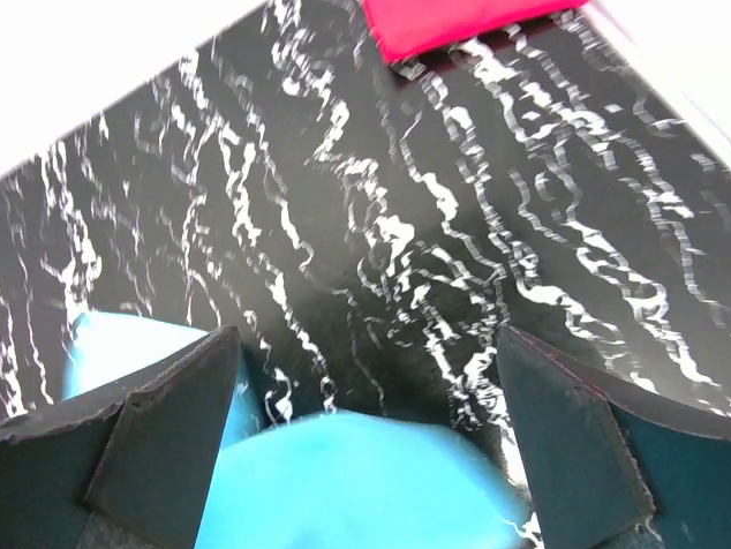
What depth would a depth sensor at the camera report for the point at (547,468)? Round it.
11 centimetres
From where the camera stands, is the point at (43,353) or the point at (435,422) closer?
The point at (435,422)
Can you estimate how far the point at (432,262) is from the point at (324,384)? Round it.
14 centimetres
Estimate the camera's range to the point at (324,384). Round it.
40 centimetres
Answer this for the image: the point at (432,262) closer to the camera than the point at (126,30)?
Yes
